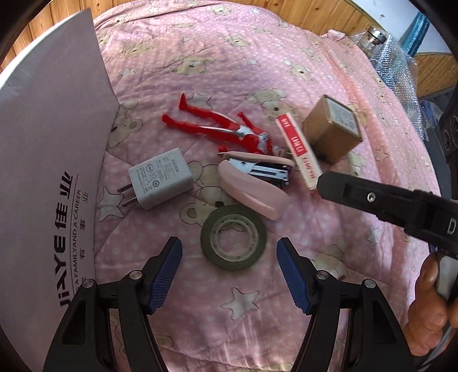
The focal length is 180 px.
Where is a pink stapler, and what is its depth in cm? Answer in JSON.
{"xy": [255, 180], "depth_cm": 12.3}
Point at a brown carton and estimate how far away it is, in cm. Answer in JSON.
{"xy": [329, 128], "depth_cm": 13.0}
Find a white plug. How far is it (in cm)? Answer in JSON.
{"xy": [159, 178], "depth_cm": 11.4}
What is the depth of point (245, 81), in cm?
18.7
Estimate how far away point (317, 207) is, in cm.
14.8
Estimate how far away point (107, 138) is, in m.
0.13
